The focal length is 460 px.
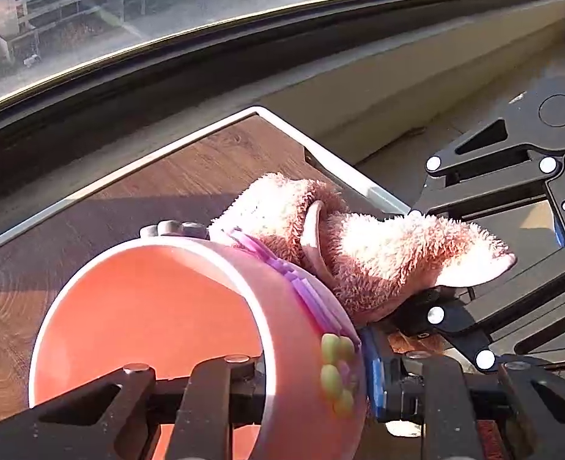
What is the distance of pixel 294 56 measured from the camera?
1.848 ft

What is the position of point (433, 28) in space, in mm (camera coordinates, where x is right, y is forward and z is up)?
(273, 755, 373)

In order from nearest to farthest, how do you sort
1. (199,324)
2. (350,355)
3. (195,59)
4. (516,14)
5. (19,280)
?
(350,355) → (199,324) → (19,280) → (195,59) → (516,14)

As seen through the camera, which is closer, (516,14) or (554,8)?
(516,14)

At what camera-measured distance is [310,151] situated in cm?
42.3

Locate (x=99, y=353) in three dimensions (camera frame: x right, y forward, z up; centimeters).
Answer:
(-6.5, 14.9, -4.3)

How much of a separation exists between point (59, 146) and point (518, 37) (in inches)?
47.98

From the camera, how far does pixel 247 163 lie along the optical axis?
1.328 ft

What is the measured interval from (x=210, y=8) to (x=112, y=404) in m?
0.521

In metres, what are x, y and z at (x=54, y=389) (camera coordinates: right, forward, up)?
(-0.077, 0.133, -0.053)

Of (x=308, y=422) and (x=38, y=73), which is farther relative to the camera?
(x=38, y=73)

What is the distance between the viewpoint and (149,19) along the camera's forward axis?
456 mm

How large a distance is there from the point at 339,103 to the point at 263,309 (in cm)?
57.8

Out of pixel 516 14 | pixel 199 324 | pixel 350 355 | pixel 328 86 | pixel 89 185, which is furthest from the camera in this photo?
pixel 516 14

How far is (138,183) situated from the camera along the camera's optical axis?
1.229 feet

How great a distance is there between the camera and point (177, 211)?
0.363 metres

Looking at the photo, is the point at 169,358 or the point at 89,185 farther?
the point at 89,185

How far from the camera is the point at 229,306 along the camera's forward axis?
0.156 metres

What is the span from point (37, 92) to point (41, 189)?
0.312ft

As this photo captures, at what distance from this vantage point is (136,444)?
0.078 metres

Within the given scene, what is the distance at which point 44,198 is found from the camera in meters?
0.376

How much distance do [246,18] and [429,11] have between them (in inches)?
15.82

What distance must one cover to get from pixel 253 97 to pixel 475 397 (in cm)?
47.8
